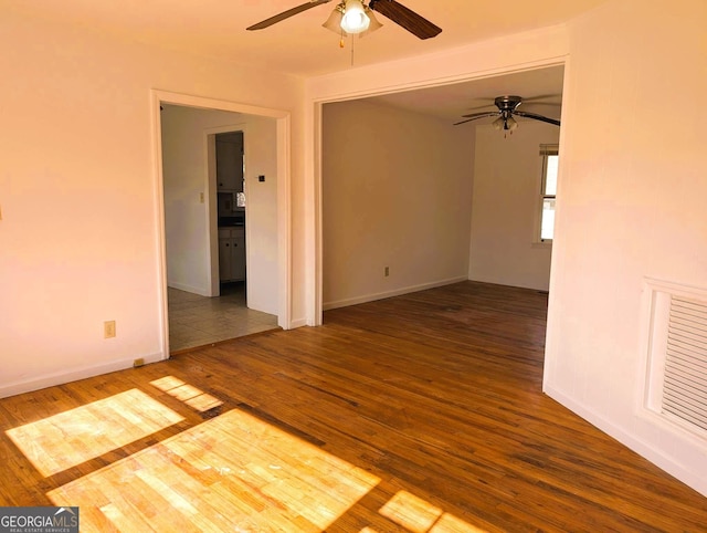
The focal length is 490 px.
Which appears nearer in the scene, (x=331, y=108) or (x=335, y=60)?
(x=335, y=60)

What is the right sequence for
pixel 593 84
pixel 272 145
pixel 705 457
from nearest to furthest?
pixel 705 457 < pixel 593 84 < pixel 272 145

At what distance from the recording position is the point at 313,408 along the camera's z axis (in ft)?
10.3

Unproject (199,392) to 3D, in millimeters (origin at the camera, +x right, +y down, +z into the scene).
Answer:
(-1056, 860, 3361)

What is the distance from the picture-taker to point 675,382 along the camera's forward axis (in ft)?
8.09

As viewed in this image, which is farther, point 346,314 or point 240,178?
point 240,178

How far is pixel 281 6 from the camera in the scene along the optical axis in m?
2.86

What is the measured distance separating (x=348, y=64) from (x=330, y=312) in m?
2.73

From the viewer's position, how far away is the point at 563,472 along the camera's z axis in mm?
2451

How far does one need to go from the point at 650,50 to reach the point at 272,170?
3.62 meters

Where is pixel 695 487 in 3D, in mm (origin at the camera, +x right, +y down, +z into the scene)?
(1615, 1041, 2316)

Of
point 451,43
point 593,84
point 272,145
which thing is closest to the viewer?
point 593,84

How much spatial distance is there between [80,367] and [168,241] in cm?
354

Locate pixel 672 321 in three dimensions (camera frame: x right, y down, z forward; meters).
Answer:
(1.60, 0.28, 2.47)

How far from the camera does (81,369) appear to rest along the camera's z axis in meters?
3.56

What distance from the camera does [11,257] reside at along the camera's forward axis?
3.16m

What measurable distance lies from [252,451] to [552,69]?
3.76m

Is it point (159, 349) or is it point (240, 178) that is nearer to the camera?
point (159, 349)

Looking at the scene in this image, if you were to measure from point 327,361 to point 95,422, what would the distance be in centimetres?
176

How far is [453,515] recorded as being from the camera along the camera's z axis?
2.10 m

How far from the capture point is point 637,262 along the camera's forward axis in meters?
2.66

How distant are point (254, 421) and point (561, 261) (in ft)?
7.33

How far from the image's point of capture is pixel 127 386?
11.3 feet
